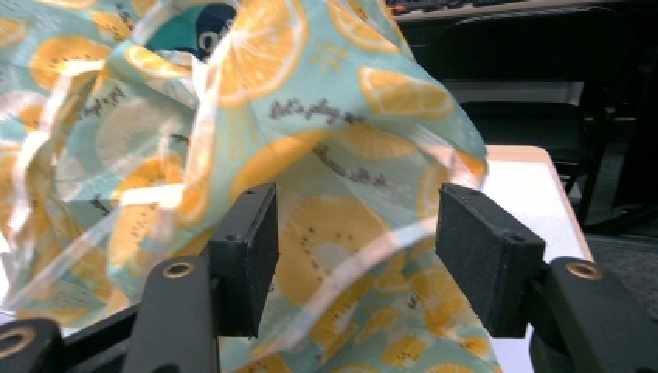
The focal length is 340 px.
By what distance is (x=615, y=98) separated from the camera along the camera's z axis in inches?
32.54

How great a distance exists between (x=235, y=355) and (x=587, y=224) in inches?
56.23

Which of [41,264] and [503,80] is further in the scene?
[503,80]

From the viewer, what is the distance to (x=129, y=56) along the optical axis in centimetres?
17.6

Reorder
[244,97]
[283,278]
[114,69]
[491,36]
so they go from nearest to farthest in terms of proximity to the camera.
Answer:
[244,97] → [283,278] → [114,69] → [491,36]

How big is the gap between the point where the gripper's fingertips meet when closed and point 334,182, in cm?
2.5

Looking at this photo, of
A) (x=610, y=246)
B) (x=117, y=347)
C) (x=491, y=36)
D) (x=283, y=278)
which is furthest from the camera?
(x=610, y=246)

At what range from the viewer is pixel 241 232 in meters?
0.073

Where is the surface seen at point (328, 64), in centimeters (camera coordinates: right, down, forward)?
(0.0, -4.7, 13.1)

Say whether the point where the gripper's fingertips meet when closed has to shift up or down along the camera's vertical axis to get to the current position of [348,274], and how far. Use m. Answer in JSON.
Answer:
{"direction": "down", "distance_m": 0.031}

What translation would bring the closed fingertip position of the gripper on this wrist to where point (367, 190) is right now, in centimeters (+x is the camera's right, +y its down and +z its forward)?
(0.7, -0.5, 2.3)

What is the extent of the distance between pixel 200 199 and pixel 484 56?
897mm

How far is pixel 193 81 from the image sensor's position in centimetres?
17.5

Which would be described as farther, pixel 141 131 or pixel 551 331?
pixel 141 131

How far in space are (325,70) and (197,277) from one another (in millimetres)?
94

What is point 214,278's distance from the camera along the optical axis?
0.068 meters

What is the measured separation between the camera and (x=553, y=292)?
0.209 ft

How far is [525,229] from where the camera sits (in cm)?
7.4

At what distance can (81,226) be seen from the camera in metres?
0.181

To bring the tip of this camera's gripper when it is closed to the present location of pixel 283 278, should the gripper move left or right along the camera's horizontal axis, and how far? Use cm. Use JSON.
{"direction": "left", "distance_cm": 2.8}

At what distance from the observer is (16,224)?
0.592ft

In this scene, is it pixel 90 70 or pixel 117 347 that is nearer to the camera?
pixel 117 347

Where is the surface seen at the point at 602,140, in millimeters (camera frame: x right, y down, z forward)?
(729, -121, 889)

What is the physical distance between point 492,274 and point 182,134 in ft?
0.554

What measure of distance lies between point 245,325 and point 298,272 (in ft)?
0.228

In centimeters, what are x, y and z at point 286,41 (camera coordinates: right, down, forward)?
(-1.7, -5.7, 13.3)

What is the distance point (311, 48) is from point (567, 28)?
2.695 feet
